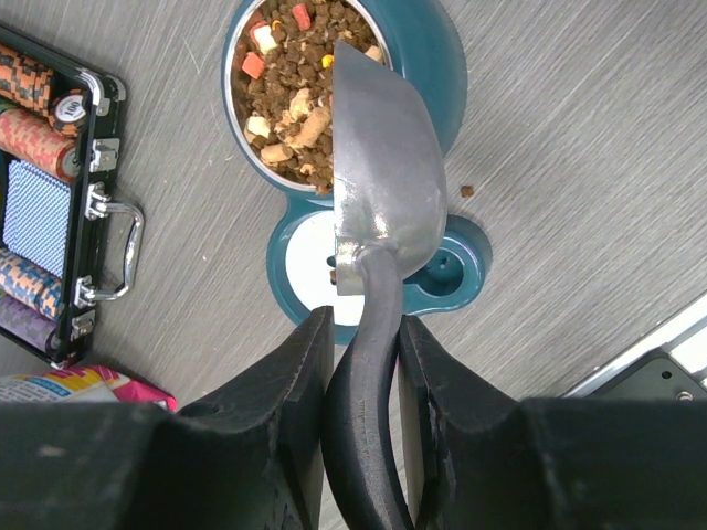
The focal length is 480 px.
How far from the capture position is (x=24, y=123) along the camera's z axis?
0.403m

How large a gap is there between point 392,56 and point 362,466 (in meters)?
0.219

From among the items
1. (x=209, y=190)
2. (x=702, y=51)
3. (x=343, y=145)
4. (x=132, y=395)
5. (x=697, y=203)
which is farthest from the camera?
(x=132, y=395)

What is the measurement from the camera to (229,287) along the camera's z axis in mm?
434

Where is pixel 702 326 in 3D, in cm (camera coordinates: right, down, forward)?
(23.5, 4.1, 30.9)

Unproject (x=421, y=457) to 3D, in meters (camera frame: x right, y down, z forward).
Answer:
(0.012, 0.033, 0.081)

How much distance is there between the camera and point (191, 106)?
0.391 meters

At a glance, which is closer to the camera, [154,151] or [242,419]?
[242,419]

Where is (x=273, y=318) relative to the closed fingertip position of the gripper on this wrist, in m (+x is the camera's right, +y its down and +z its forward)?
(-0.074, 0.030, 0.279)

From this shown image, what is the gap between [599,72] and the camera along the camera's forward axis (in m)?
0.286

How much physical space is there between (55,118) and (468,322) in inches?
14.58

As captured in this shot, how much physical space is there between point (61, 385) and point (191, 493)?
484mm

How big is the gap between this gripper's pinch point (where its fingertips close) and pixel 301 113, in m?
0.171

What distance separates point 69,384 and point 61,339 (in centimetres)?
5.0

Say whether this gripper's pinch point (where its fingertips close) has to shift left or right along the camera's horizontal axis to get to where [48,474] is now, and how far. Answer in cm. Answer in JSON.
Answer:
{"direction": "left", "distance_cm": 2.3}

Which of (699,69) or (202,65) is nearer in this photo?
(699,69)

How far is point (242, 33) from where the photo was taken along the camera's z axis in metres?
0.294

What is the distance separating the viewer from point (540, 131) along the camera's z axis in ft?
1.010

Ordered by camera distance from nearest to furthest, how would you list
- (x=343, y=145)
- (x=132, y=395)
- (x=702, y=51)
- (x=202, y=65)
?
1. (x=343, y=145)
2. (x=702, y=51)
3. (x=202, y=65)
4. (x=132, y=395)

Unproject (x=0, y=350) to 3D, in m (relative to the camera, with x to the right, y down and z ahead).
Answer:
(-0.418, 0.102, 0.578)

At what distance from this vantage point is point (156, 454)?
0.122 feet

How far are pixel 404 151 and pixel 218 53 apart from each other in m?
0.278

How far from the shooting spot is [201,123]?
1.287 ft

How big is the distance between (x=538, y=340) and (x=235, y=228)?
0.262 meters

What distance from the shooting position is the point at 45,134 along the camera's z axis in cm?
39.8

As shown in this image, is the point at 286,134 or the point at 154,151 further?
the point at 154,151

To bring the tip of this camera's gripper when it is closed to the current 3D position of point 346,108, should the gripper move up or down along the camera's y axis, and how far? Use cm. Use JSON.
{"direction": "up", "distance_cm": 6.7}
